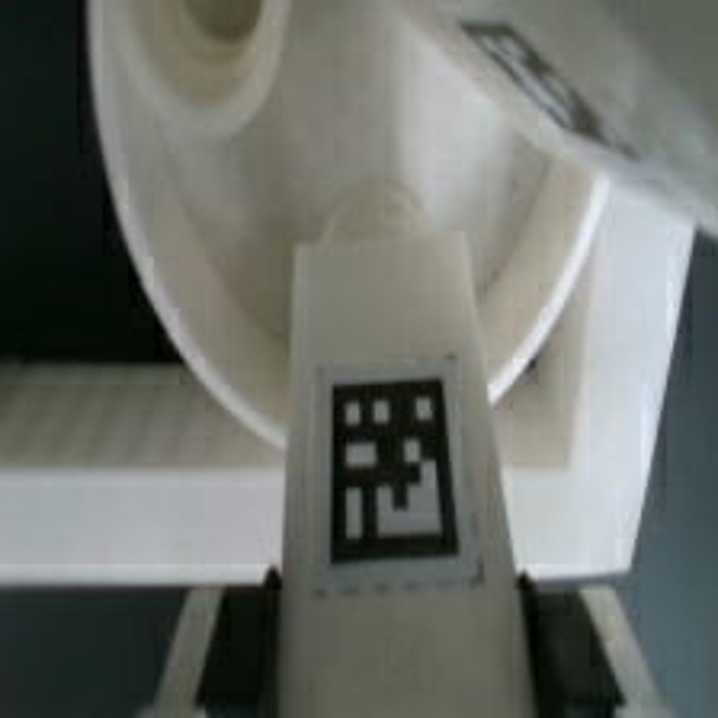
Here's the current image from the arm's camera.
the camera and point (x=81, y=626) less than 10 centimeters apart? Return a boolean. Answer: false
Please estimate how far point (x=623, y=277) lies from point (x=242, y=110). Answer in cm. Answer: 8.6 centimeters
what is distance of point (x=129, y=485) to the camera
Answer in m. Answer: 0.126 meters
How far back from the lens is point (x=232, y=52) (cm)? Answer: 11.7 centimeters
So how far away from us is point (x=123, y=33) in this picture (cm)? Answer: 9.9 centimeters
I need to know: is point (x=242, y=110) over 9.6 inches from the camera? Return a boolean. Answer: false
